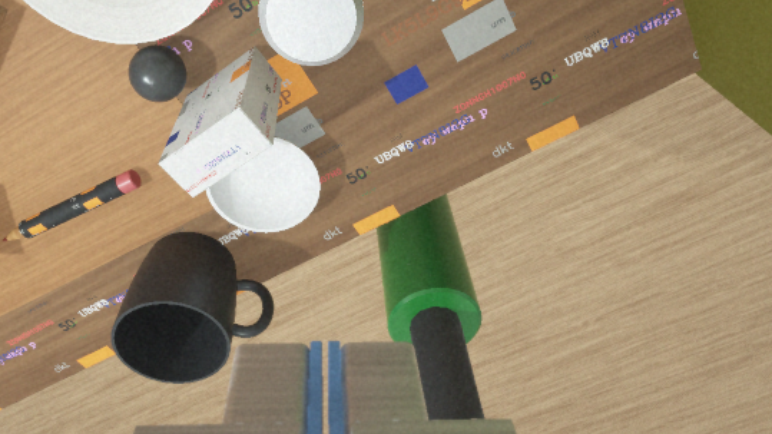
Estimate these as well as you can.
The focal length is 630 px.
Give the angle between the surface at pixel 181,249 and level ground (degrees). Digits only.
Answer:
84
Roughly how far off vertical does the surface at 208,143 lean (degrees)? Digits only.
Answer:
90
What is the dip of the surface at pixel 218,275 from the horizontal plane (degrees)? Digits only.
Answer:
86
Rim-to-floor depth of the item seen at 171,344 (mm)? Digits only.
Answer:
93
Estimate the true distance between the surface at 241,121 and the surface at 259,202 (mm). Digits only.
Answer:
157
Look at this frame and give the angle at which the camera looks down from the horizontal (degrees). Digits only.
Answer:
54
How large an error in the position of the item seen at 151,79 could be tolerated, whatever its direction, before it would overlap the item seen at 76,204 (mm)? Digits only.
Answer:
76
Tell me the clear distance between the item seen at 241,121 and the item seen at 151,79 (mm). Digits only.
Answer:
9
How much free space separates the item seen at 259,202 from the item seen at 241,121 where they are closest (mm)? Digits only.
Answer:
9
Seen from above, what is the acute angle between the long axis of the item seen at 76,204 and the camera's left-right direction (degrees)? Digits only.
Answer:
24
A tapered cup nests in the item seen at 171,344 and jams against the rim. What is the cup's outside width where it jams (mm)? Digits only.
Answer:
87
